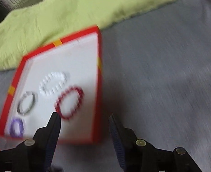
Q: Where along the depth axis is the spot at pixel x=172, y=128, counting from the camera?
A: I'd estimate 6.8 in.
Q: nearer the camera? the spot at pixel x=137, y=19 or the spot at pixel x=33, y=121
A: The spot at pixel x=33, y=121, by the look of it.
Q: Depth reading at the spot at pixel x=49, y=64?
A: I'd say 13.7 in.
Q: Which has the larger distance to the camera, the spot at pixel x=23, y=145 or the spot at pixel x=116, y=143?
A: The spot at pixel x=116, y=143 is further away.
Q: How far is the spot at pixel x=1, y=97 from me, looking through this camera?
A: It's 14.6 in away.
